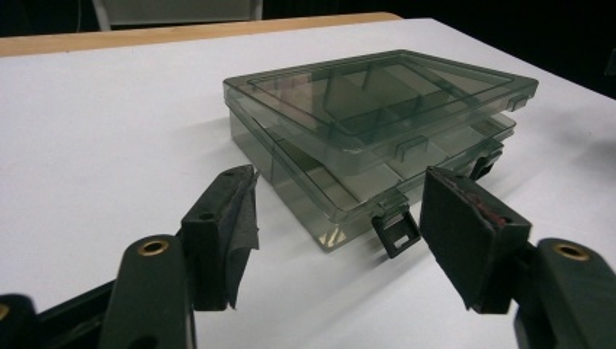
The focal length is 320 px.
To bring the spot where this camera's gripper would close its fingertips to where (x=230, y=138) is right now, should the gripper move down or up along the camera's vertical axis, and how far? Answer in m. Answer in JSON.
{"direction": "up", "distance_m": 0.036}

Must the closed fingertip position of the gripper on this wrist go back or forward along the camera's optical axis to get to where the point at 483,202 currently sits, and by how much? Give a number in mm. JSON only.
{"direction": "back", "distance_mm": 36}

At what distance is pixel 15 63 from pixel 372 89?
0.321m

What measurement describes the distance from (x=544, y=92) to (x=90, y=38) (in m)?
0.594

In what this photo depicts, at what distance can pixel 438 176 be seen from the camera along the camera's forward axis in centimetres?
9.2

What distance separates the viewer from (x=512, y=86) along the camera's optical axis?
0.228 m

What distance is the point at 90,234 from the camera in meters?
0.171

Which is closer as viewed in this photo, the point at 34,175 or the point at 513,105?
the point at 34,175

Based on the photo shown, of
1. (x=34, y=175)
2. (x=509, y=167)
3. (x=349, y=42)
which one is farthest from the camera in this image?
(x=349, y=42)

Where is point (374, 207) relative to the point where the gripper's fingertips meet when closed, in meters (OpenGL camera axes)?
(0.026, -0.010, -0.059)

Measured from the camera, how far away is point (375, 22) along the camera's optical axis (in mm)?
540

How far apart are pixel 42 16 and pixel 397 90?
159.0 cm

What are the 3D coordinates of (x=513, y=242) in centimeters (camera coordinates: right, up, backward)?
(4.5, -1.5, -6.9)

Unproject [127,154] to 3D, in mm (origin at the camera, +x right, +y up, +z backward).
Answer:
(-127, 14, -220)

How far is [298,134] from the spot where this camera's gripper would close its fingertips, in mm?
64

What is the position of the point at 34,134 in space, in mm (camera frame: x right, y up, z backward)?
(-192, 28, -219)

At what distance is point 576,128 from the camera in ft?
1.199

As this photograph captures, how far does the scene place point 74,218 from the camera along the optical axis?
17.7 cm

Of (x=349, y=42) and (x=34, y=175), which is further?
(x=349, y=42)

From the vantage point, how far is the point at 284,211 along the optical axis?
0.674 feet

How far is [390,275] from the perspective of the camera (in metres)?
0.182

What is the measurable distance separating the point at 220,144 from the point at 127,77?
0.423 ft

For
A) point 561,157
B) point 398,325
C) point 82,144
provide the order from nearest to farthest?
point 398,325 < point 82,144 < point 561,157

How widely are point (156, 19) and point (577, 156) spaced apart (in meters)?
1.705

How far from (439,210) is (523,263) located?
2.6cm

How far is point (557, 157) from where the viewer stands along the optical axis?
12.16 inches

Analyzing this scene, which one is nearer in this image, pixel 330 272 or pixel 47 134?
pixel 330 272
